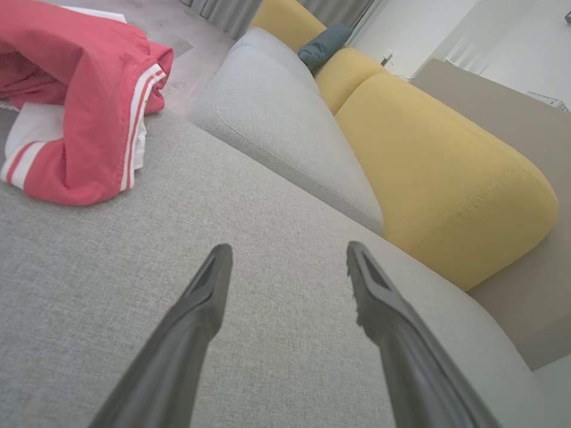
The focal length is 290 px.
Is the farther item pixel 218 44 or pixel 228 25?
pixel 228 25

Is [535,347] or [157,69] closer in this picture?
[157,69]

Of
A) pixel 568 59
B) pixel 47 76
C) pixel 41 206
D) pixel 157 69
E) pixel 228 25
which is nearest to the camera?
pixel 41 206

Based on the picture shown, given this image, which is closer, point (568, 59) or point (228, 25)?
point (568, 59)

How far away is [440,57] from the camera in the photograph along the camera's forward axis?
5.650 ft

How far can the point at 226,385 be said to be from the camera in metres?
0.184

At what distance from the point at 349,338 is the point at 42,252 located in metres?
0.255

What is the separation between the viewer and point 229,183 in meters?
0.348

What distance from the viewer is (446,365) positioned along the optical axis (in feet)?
0.194

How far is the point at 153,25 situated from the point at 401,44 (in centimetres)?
171.3

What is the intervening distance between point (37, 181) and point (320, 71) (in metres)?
2.380

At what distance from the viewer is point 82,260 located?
0.184m

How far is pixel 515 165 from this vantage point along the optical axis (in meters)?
0.670

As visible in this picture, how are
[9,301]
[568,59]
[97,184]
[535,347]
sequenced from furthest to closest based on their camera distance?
[568,59] > [535,347] > [97,184] > [9,301]

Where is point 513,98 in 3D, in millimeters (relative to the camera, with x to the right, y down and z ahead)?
(871, -443, 1091)

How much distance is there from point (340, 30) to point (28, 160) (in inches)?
97.70

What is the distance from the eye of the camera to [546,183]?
69.8 cm

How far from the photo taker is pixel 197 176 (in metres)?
0.320

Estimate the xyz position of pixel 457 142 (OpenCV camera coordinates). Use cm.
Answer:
(48.0, -19.8, 80.7)

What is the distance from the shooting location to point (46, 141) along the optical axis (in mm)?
199

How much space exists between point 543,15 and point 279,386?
2243 mm

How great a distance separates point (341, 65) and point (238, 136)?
1.648m

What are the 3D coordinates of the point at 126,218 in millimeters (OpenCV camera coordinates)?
(-123, 3, 225)
